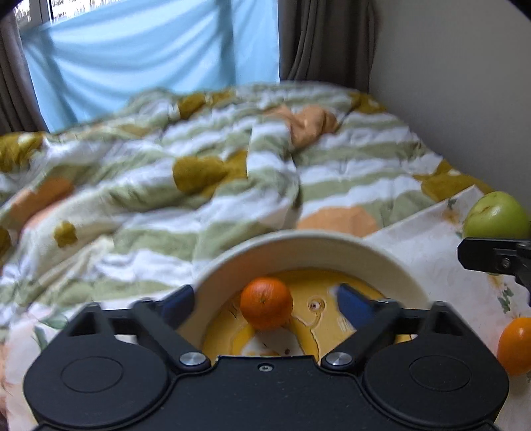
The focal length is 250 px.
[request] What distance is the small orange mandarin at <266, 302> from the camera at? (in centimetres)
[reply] 15.1 centimetres
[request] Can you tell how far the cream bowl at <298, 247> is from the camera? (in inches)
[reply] 7.2 inches
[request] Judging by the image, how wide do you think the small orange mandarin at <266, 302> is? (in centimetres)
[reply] 3.5 centimetres
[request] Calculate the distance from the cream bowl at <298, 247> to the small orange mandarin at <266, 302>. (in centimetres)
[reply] 5.2 centimetres
